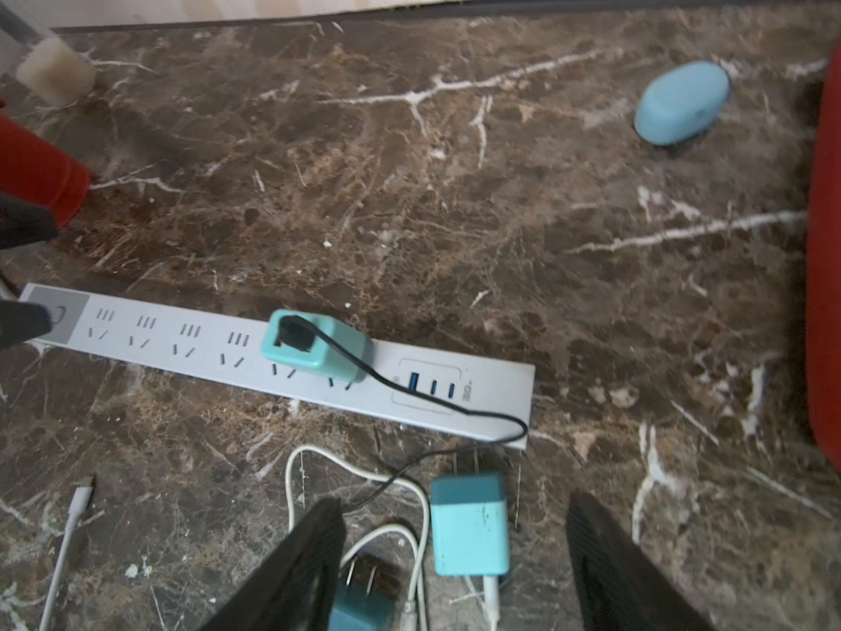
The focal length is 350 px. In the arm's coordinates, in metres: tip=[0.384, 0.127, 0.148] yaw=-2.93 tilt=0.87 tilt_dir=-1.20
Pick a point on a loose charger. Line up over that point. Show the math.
Loose charger: pixel (471, 525)
Going straight down, the gripper lands at: (492, 492)
Offset right in the image ~ -0.012 m
Offset up in the image ~ -0.015 m
Image right, in the arm's axes = (cos(yaw), sin(yaw)) = (cos(-2.93), sin(-2.93)) = (-0.978, -0.210)
Image up, in the arm's axes = (-sin(yaw), cos(yaw)) = (0.210, -0.978)
Move = offset right * image right + offset up * image up = -0.012 * (-0.978, -0.210) + (-0.015) * (0.210, -0.978) = (0.009, 0.017) m
New position = tip + move = (0.384, 0.127) + (0.009, 0.017) = (0.393, 0.144) m
Length of the move = sqrt(0.009**2 + 0.017**2) = 0.019 m
Lined up to begin with (within 0.02 m)? 0.019 < 0.02, so yes
